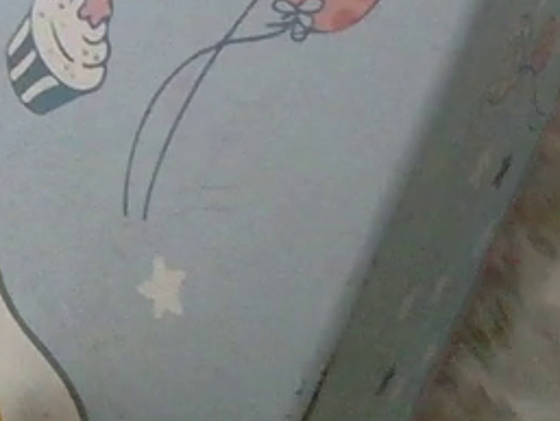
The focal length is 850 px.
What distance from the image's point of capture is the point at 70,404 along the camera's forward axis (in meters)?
0.088

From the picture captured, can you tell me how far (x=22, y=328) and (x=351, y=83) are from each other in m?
0.043

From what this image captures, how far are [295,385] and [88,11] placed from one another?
0.141ft

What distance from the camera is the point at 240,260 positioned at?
81 millimetres

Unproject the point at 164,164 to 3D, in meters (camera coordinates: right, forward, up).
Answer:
(-0.011, 0.084, 0.005)

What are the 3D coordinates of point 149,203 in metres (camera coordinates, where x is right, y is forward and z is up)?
(-0.013, 0.084, 0.001)

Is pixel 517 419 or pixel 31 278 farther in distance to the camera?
pixel 517 419

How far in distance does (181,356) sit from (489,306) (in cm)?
7.7

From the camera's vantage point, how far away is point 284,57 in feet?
0.260

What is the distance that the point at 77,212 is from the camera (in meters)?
0.088

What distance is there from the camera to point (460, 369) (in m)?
0.148

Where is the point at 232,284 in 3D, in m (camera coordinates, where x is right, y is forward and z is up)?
(-0.004, 0.081, -0.007)

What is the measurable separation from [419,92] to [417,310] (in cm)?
3.7

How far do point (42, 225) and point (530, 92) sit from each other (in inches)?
2.48

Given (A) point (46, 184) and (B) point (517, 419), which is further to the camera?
(B) point (517, 419)

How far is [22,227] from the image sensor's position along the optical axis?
9.0 cm

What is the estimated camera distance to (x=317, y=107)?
0.078m

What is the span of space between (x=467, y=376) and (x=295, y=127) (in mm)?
83

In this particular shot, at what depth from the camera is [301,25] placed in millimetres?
79

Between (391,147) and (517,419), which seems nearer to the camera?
(391,147)

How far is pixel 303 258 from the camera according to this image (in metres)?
0.078
